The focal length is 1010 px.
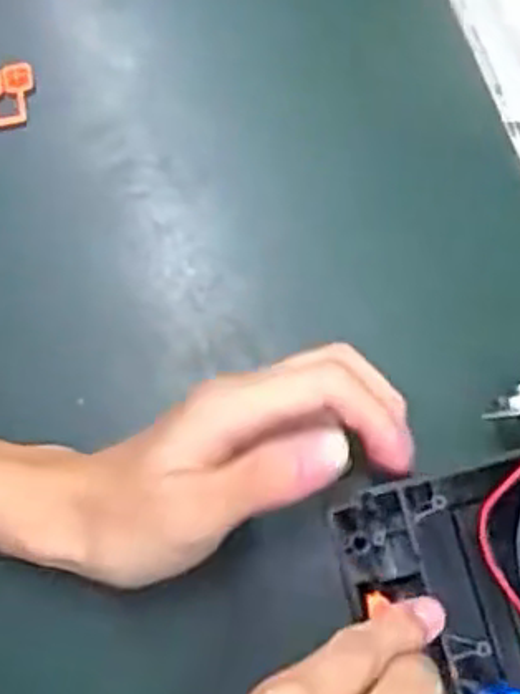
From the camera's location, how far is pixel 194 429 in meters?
0.35

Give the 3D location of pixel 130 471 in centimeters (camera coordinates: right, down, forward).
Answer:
(-4.5, 4.2, 35.8)

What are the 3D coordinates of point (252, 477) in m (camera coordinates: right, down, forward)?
(-0.002, 0.043, 0.339)

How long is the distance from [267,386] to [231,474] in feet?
0.11

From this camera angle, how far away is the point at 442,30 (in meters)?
0.46

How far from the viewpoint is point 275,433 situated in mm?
346

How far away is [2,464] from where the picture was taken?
382 mm

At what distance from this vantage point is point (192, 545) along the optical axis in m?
0.34

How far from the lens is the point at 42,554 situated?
0.37 m

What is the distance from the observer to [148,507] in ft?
1.14

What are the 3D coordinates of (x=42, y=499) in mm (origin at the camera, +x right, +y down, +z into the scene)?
(-77, 53, 370)

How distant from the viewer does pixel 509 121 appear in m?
0.45

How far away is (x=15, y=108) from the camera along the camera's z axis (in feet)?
1.50

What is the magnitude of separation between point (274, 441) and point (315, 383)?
0.03 metres
